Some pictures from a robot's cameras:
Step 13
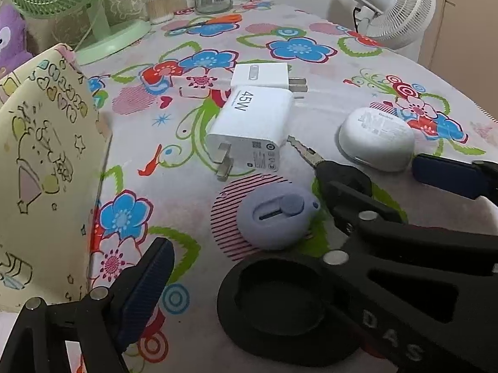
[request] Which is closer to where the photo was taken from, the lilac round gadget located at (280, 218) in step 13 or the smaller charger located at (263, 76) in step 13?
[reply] lilac round gadget
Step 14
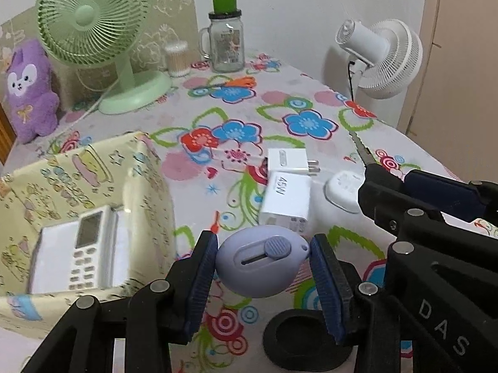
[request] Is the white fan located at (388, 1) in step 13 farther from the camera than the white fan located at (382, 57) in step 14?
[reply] no
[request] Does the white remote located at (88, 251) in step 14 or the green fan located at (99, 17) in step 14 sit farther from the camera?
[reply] green fan
